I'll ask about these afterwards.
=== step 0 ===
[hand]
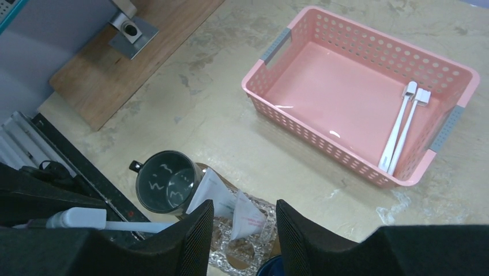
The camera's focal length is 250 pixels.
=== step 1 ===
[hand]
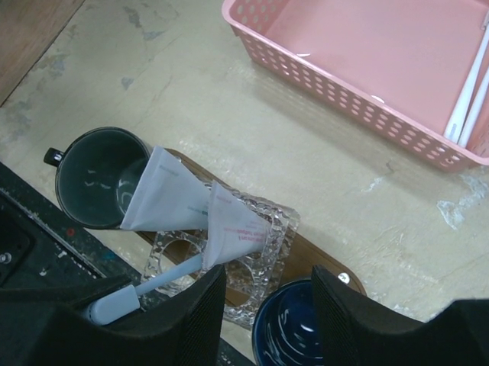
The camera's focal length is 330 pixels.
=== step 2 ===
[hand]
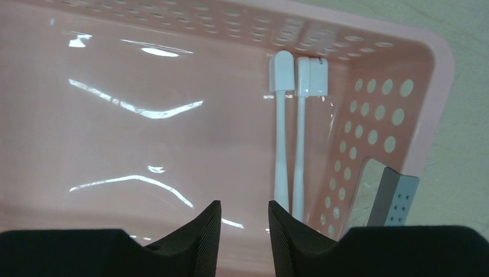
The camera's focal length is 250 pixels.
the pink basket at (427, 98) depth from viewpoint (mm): 114
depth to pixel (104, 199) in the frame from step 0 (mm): 488
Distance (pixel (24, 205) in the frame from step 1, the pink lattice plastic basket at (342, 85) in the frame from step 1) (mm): 419
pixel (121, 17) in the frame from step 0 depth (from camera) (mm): 548
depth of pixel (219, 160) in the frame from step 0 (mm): 470
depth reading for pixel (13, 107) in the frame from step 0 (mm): 594
